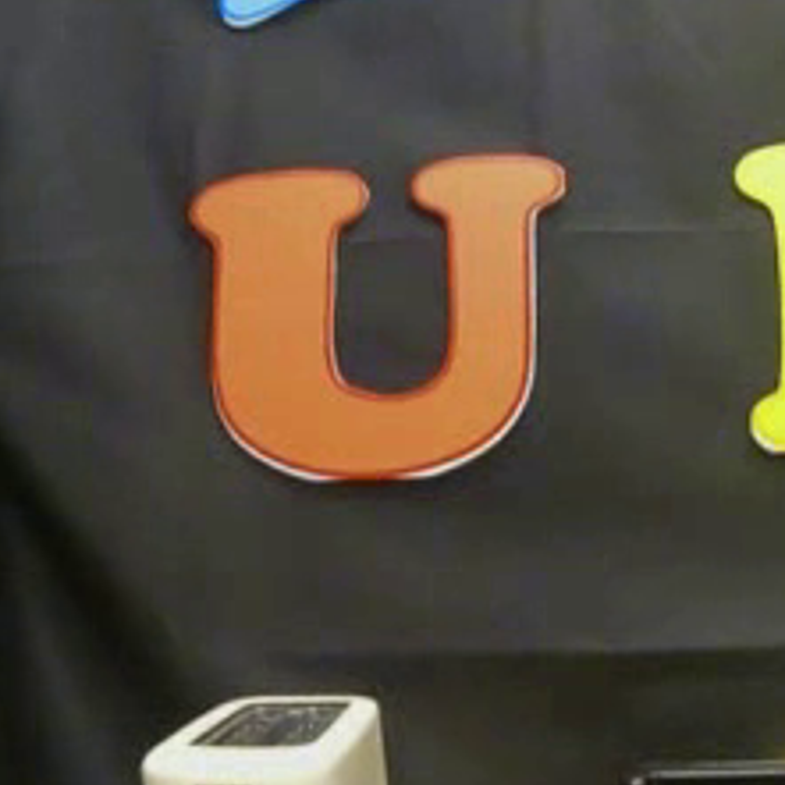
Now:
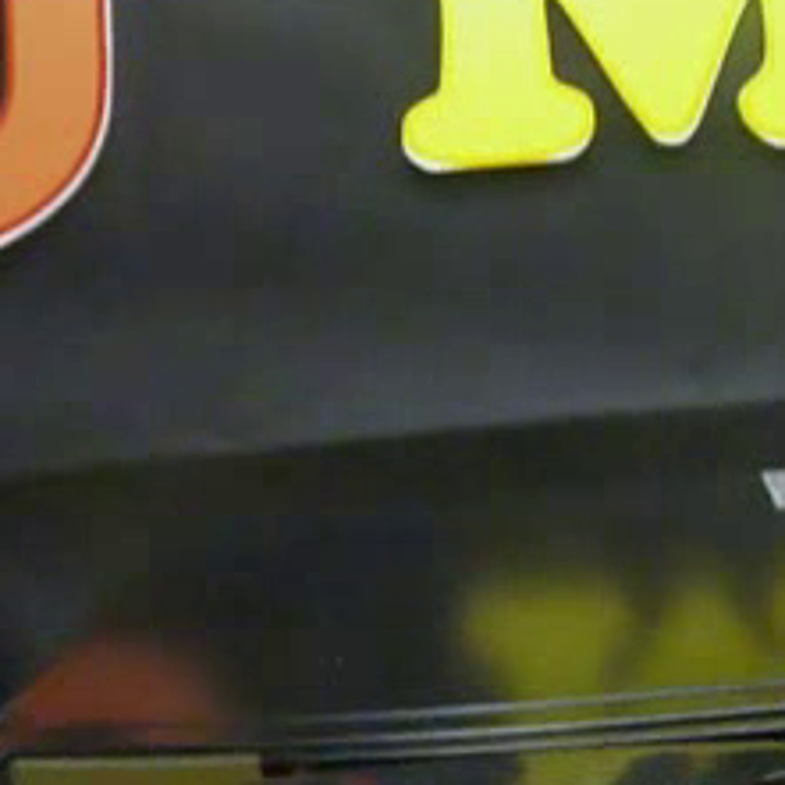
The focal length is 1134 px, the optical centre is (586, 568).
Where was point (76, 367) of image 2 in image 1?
[493, 572]
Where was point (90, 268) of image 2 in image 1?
[504, 499]
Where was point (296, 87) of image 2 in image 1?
[674, 375]
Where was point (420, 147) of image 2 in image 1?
[764, 432]
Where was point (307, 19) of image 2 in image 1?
[683, 321]
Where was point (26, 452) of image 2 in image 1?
[438, 637]
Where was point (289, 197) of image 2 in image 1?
[664, 460]
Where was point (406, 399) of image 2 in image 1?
[750, 617]
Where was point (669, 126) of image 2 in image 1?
out of view
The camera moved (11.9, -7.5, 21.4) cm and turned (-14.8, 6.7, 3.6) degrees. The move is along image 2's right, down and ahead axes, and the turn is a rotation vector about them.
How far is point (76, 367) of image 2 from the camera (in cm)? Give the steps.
In image 1: (493, 572)
Lens distortion: too large to triangulate
Depth: about 59.8 cm
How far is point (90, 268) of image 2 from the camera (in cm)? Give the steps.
In image 1: (504, 499)
Lens distortion: too large to triangulate
Depth: about 58.1 cm
